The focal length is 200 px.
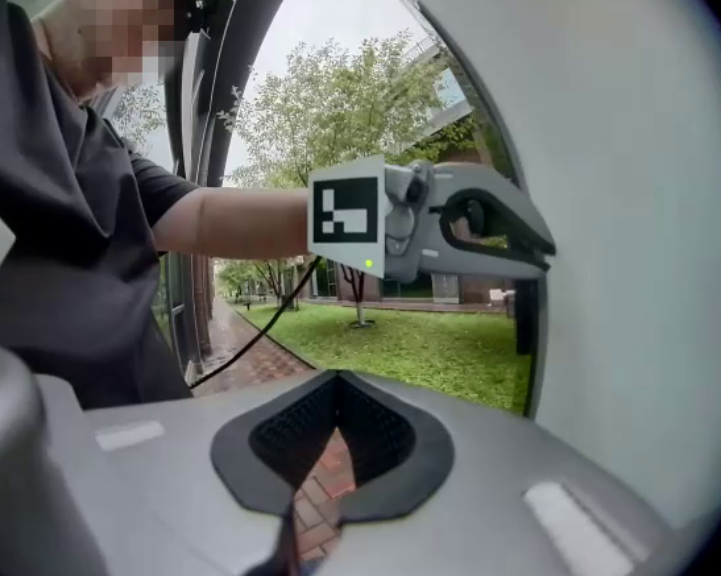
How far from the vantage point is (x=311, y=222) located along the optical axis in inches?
6.18

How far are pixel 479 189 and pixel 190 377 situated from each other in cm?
286.9

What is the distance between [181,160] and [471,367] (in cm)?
387.1

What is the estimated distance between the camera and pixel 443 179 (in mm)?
145

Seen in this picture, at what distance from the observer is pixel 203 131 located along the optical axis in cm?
207.5

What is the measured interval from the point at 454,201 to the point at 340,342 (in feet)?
11.327

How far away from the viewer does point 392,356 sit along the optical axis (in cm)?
264.9

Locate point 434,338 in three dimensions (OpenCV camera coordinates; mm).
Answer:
(1209, 818, 3160)

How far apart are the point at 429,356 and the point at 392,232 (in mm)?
2677

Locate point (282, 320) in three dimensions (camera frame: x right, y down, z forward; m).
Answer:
(-2.225, 0.969, 5.434)

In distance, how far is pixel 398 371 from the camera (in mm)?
2214

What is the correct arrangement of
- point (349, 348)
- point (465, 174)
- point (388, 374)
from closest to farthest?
1. point (465, 174)
2. point (388, 374)
3. point (349, 348)

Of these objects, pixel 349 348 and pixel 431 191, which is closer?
pixel 431 191

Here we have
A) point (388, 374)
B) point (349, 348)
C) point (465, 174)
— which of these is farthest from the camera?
point (349, 348)

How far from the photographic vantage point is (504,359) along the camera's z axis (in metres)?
2.039

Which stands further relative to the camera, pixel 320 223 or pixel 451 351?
pixel 451 351

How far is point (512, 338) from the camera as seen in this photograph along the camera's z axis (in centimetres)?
259.8

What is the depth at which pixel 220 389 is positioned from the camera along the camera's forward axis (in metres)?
1.811

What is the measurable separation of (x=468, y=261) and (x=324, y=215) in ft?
0.401

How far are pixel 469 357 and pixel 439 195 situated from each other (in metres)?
2.641

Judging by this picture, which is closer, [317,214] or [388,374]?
[317,214]

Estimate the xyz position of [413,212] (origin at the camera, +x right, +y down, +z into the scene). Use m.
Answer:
(0.043, -0.060, 0.154)

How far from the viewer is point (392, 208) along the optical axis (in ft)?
0.502
